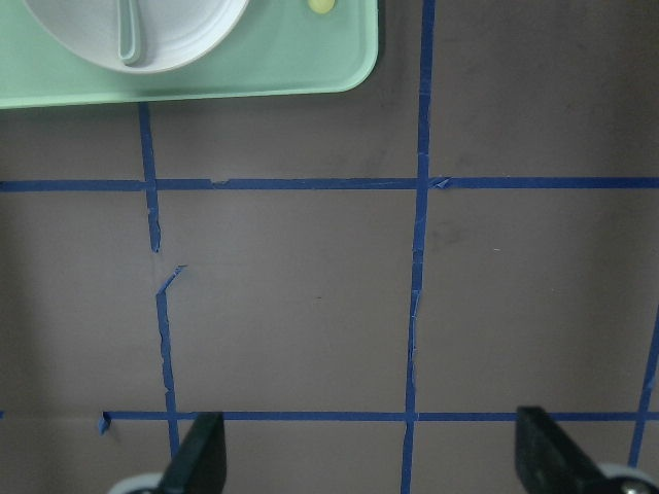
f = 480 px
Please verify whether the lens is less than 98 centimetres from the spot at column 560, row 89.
yes

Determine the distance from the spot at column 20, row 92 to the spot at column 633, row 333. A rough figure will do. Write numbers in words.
sixty-one centimetres

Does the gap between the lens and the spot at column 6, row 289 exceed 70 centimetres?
no

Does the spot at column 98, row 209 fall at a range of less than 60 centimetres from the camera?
yes

